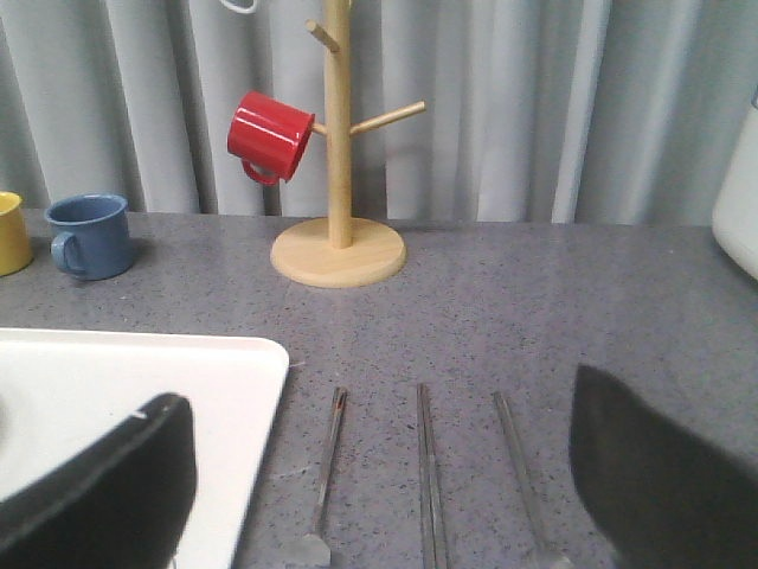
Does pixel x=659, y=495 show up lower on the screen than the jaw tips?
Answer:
yes
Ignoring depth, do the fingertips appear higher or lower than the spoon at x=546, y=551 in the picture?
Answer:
higher
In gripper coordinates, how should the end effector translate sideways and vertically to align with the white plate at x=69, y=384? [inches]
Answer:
left by 9.5 / down by 6.7
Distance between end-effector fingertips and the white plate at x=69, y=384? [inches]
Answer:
16.5
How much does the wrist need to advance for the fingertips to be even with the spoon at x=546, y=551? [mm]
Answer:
164
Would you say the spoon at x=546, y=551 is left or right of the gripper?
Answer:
right
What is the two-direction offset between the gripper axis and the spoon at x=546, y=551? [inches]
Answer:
right by 3.7 / down by 7.9
